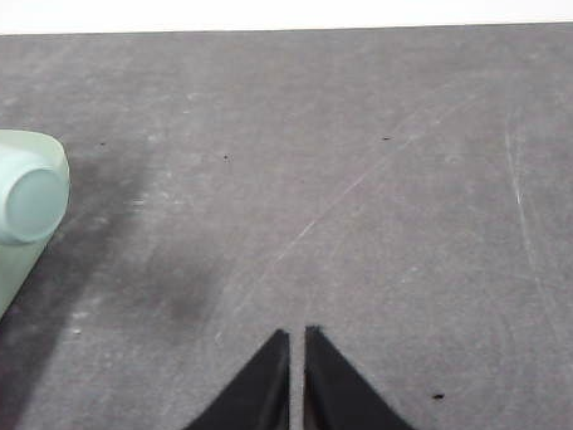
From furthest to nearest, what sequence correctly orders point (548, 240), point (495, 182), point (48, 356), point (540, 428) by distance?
point (495, 182) > point (548, 240) > point (48, 356) > point (540, 428)

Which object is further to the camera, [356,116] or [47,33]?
[47,33]

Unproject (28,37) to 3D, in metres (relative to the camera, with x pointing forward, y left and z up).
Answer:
(0.680, 0.306, 0.211)

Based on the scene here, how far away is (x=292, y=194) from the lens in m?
0.382

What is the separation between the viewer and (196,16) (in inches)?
26.78

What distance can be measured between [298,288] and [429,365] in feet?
0.261

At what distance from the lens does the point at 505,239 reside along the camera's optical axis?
1.099 ft

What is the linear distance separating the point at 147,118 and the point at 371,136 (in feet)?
0.625

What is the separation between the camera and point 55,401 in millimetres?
249

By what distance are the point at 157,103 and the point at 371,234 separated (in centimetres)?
26.2

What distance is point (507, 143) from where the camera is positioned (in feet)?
1.417

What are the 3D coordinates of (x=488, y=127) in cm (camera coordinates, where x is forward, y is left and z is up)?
(45.5, -16.2, 7.0)

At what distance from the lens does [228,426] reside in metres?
0.082

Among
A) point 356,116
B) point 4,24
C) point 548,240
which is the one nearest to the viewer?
point 548,240

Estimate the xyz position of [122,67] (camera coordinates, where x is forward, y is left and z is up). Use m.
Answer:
(0.589, 0.169, 0.153)

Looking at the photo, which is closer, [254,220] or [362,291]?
[362,291]

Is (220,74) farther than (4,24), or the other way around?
(4,24)

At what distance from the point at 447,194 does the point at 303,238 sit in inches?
4.23

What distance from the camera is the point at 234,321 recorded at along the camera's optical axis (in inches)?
11.26

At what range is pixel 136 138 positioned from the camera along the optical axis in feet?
1.491

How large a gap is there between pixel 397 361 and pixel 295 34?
492mm

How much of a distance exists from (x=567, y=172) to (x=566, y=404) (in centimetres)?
20.4

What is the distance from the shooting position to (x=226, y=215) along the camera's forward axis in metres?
0.363
